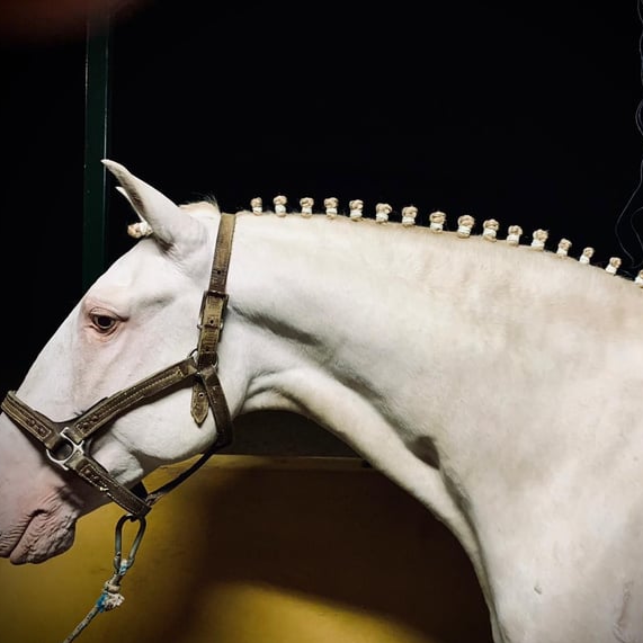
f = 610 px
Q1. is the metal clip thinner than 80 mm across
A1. Yes.

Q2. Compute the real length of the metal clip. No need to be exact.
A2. Around 99 mm.

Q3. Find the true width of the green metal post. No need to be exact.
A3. Around 45 mm.

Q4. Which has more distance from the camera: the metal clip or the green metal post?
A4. The green metal post.

